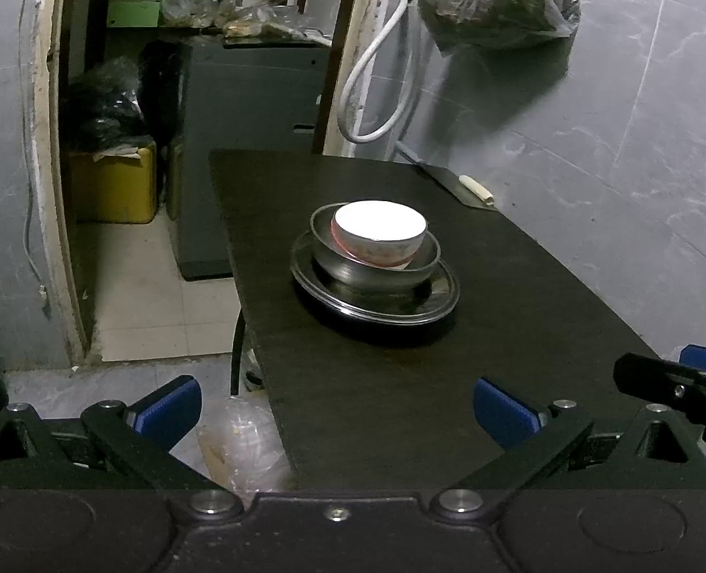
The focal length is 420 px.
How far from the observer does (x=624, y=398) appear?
1.195 feet

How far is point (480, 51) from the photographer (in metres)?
0.705

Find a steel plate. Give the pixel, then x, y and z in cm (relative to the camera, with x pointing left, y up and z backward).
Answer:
(378, 301), at (-2.2, -1.3, -36.8)

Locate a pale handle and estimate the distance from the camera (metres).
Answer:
(477, 190), 0.738 metres

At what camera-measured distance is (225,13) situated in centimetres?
156.3

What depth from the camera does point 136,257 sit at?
4.996ft

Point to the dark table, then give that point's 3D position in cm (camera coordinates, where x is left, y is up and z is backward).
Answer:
(390, 397), at (-2.8, -8.4, -31.1)

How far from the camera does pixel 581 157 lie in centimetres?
55.1

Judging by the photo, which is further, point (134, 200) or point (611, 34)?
point (134, 200)

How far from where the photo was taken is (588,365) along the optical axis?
39.9cm

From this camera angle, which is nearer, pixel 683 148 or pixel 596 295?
pixel 683 148

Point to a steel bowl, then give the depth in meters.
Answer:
(371, 272), 0.352 meters

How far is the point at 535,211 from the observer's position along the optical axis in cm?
64.7

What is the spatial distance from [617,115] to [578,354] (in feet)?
1.136

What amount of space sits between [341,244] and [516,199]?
0.439 metres

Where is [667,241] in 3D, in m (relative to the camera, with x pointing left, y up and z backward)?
(-0.410, 0.055, -0.437)

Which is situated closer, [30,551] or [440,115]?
[30,551]

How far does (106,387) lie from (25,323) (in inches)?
11.84

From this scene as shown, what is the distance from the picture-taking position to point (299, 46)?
3.781ft

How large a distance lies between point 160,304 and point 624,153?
1.394 m

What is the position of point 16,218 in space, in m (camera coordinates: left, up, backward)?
(0.778, 0.152, -0.741)
